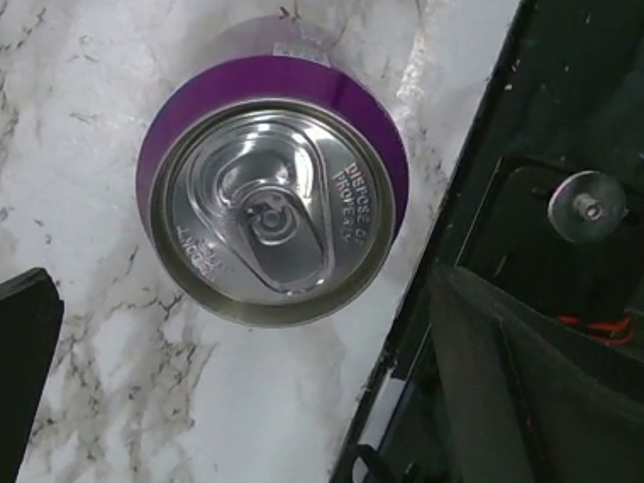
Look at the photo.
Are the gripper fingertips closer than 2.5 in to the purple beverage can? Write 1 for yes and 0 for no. 1
